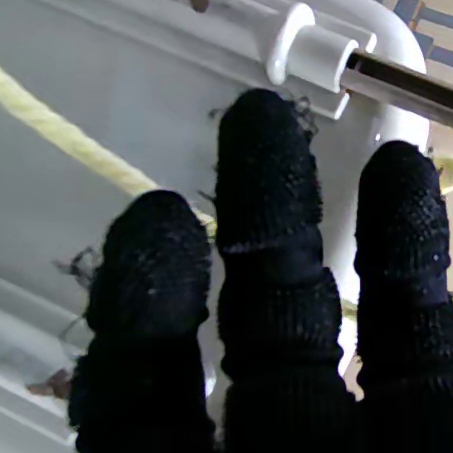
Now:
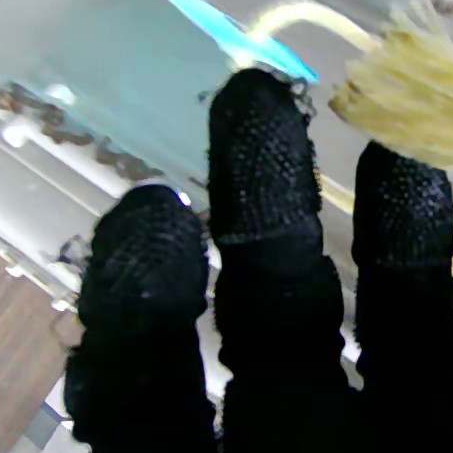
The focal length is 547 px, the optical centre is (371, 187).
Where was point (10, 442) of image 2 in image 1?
out of view
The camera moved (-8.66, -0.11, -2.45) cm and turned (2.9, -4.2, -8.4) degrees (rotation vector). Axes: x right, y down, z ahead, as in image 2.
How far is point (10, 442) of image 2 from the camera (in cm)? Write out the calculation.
In image 1: out of view, so can't triangulate
Estimated depth ≈ 45.2 cm
